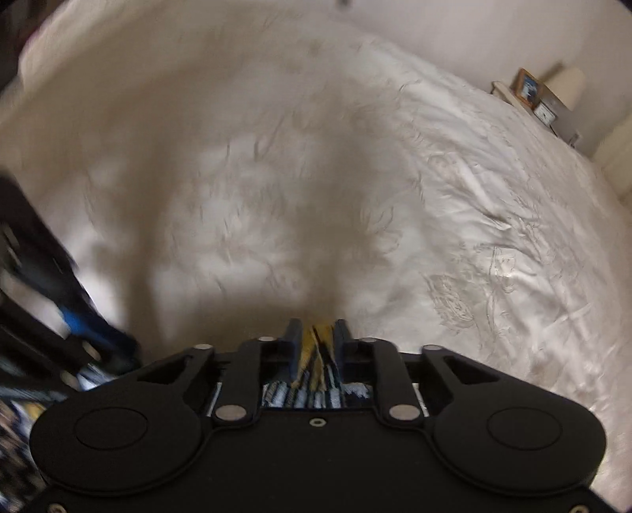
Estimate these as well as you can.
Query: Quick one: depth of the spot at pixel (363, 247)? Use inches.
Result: 8.6 in.
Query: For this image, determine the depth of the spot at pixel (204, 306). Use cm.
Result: 16.6 cm.
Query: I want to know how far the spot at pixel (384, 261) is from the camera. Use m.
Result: 0.218 m.
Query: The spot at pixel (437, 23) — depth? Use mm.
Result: 925 mm.
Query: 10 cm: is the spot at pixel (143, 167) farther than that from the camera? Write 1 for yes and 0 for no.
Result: 1
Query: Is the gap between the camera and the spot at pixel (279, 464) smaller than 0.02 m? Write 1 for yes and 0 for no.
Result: 0
